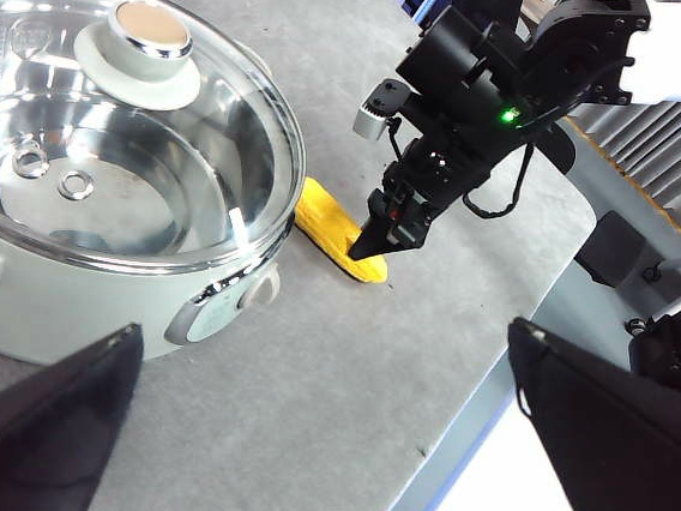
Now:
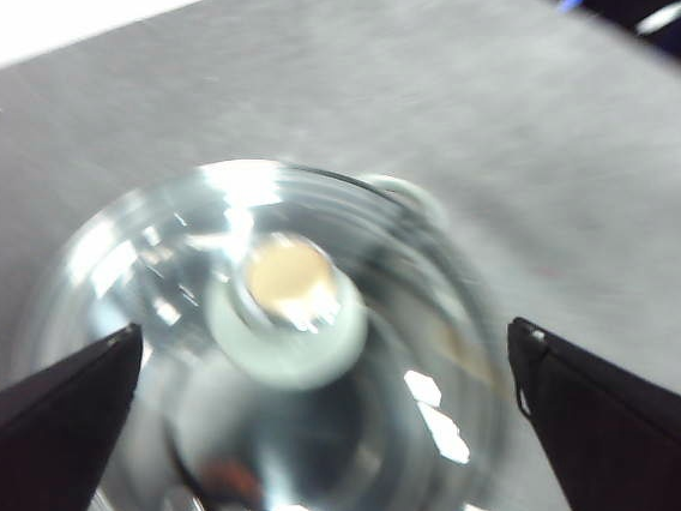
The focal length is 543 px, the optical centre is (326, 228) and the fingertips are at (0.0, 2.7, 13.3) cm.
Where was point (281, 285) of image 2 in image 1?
[144, 28]
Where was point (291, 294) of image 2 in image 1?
[150, 39]
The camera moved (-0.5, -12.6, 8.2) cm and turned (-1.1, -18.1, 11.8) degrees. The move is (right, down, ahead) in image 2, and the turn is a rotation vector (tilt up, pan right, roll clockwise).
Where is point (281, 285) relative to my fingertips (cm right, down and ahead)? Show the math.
Match in image 1: (144, 28)
Lens distortion: small
With the camera's turn undone = (144, 28) rotated by (1.1, 18.1, -11.8) degrees = (285, 51)
Parallax in y = 51 - 285 = -234 px
Pixels from centre = 51 - 228 = -177 px
Depth = (focal length · move down - pixels from centre · move ahead) / parallax = (543 · (-12.6) - (-177) · 8.2) / (-234) = (-6841.8 - (-1451.4)) / (-234) = -5390.4 / (-234) = 23.0 cm
Right of the camera = (x - centre x) · depth / focal length = (281 - 326) · 23.0 / 543 = -1.9 cm
Down from the camera = (y - centre y) · depth / focal length = (285 - 228) · 23.0 / 543 = 2.4 cm
From the fingertips = (right, down, depth) - fingertips = (-1.9, 2.4, 23.0) - (0.0, 2.7, 13.3) = (-1.9, -0.3, 9.7) cm
If I closed now, would that point be between the fingertips? no
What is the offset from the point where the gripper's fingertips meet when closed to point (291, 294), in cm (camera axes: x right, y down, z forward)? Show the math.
Match in image 1: (150, 39)
Lens distortion: small
With the camera's turn undone = (150, 39) rotated by (1.1, 18.1, -11.8) degrees = (292, 60)
Parallax in y = 60 - 294 = -234 px
Pixels from centre = 60 - 228 = -168 px
Depth = (focal length · move down - pixels from centre · move ahead) / parallax = (543 · (-12.6) - (-168) · 8.2) / (-234) = (-6841.8 - (-1377.6)) / (-234) = -5464.2 / (-234) = 23.4 cm
Right of the camera = (x - centre x) · depth / focal length = (291 - 326) · 23.4 / 543 = -1.5 cm
Down from the camera = (y - centre y) · depth / focal length = (294 - 228) · 23.4 / 543 = 2.8 cm
From the fingertips = (right, down, depth) - fingertips = (-1.5, 2.8, 23.4) - (0.0, 2.7, 13.3) = (-1.5, 0.1, 10.1) cm
If I closed now, would that point be between the fingertips? no
